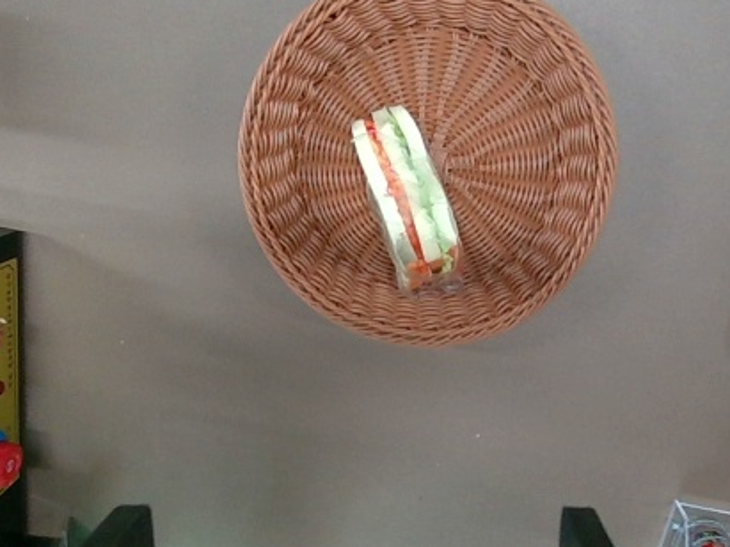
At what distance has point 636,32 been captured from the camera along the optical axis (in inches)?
21.46

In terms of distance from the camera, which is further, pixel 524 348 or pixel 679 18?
pixel 524 348

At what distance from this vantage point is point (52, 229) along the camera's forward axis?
65.0cm

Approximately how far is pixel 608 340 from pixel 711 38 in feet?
0.87

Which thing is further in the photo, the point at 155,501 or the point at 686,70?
the point at 155,501

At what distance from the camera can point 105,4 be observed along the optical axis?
0.59 metres

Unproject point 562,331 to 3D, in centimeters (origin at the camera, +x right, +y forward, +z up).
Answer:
(18.0, 61.5, -5.3)

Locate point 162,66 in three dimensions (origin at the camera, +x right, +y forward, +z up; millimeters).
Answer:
(-170, 600, 174)

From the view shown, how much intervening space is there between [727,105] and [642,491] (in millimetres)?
364

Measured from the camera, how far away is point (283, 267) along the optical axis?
57.1 cm

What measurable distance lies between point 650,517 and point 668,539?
2.9 cm

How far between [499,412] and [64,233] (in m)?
0.43

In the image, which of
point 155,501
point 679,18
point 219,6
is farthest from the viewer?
point 155,501

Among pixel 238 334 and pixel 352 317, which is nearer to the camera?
pixel 352 317

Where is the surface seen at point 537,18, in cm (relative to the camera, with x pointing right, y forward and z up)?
(12.9, 51.3, 19.1)

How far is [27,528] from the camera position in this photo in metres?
0.74

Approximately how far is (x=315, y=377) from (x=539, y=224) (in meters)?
0.25

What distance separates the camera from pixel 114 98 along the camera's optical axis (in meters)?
0.61

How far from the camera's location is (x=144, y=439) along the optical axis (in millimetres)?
695

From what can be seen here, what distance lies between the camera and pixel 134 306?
0.66m

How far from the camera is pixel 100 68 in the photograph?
1.992 ft

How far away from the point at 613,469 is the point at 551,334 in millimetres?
153

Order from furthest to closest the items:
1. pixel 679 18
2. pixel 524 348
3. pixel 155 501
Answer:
pixel 155 501 > pixel 524 348 > pixel 679 18
